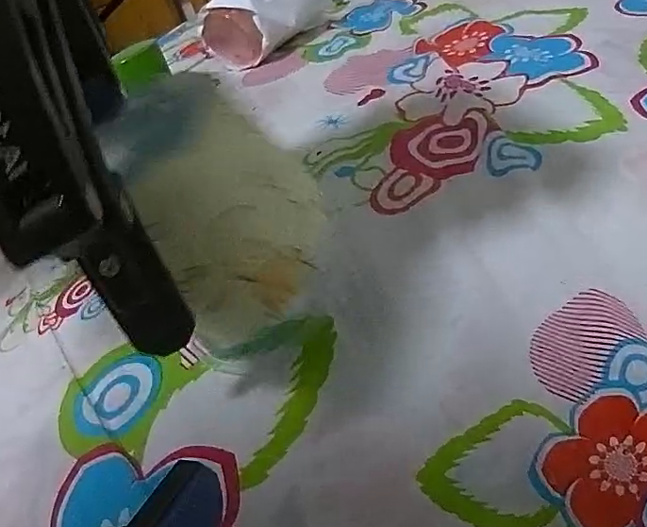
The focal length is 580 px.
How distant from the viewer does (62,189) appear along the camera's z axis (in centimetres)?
9.6

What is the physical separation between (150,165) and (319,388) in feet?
0.269

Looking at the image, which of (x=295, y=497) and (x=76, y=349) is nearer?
(x=295, y=497)

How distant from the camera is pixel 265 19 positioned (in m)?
0.395

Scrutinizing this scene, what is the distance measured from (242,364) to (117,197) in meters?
0.086

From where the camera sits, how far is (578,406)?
137mm

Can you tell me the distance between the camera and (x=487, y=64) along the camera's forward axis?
307 millimetres

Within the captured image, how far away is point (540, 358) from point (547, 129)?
0.126 metres

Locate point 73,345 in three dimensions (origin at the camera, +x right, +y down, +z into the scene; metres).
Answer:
(-0.113, 0.033, 0.239)

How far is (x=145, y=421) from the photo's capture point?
0.190 meters

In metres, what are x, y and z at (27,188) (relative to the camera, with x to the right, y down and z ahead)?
(-0.054, -0.014, 0.094)

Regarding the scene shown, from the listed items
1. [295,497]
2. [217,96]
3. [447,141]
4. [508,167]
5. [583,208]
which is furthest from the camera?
[447,141]

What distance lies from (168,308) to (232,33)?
32.4 centimetres

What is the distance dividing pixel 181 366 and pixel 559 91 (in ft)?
0.704

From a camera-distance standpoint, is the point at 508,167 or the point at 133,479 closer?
the point at 133,479

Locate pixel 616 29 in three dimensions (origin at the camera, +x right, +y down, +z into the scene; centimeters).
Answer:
(17.2, -14.9, 30.4)

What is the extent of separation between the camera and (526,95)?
267 millimetres

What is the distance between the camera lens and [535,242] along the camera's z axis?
0.617 ft

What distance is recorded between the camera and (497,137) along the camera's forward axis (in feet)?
0.803

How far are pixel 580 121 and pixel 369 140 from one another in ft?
0.331

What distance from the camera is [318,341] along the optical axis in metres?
0.189

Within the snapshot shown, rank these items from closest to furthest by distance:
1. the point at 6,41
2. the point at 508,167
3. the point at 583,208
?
the point at 6,41
the point at 583,208
the point at 508,167

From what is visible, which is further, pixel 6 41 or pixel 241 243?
pixel 241 243
